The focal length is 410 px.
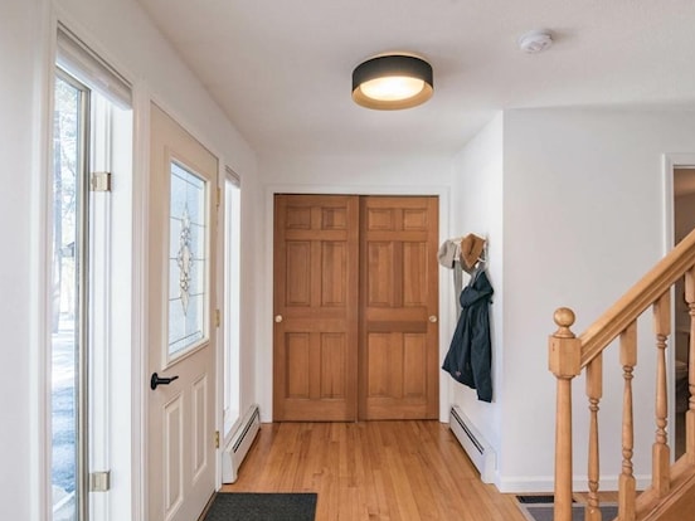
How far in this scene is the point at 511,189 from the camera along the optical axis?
2476mm

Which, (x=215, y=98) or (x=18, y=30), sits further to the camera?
(x=215, y=98)

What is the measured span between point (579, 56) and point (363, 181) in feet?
6.55

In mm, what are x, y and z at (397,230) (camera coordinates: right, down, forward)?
(447, -264, 3625)

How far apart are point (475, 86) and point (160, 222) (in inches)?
67.7

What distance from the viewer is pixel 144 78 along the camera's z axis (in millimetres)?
1576

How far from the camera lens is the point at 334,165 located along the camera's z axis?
360 centimetres

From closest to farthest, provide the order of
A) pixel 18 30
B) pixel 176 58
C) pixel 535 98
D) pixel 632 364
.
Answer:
pixel 18 30
pixel 632 364
pixel 176 58
pixel 535 98

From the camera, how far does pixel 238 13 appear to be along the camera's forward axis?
1.57 m

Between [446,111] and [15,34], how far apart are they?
2144 mm

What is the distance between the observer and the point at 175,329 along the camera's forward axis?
1978 mm

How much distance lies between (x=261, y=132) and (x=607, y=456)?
3.12m

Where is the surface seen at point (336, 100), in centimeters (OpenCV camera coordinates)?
(-6, -94, 238)

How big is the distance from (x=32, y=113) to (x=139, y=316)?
2.61ft

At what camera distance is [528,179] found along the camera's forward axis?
2474 millimetres

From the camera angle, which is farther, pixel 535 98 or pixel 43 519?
pixel 535 98

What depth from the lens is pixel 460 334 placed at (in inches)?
111

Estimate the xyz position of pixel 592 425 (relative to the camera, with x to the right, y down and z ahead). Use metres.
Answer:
(0.84, 0.57, 1.38)

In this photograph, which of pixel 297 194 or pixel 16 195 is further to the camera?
pixel 297 194

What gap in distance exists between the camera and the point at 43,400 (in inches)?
40.9

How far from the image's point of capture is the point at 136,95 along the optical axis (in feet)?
5.01

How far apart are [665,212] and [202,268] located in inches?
110

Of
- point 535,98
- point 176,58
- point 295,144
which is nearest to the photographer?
point 176,58
